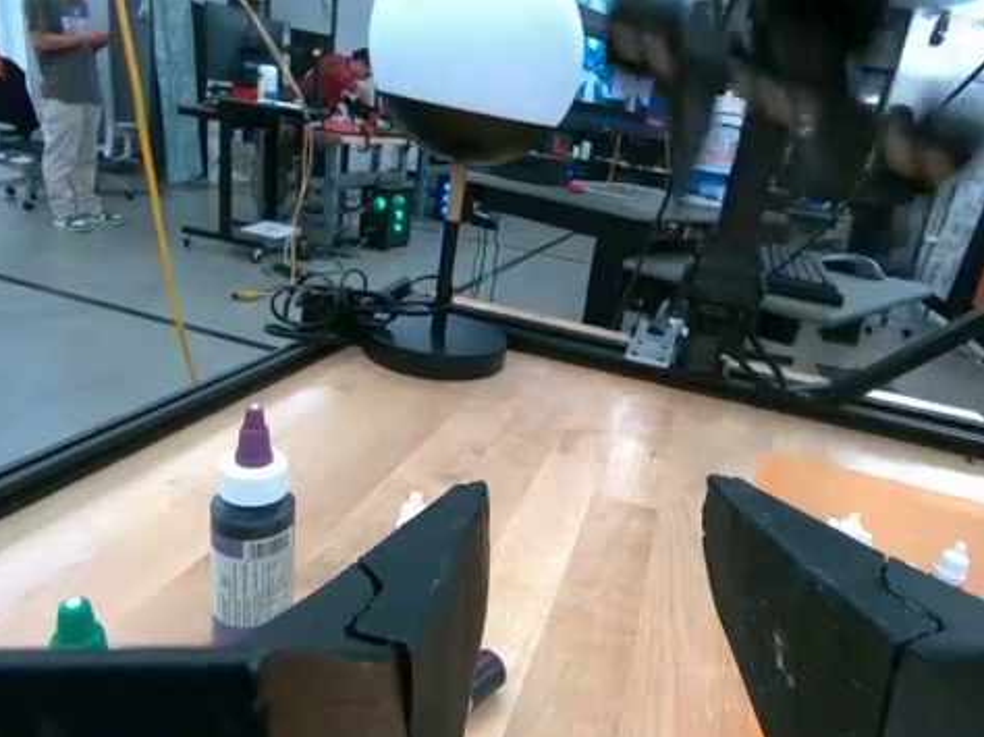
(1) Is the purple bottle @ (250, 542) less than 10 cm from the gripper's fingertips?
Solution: no
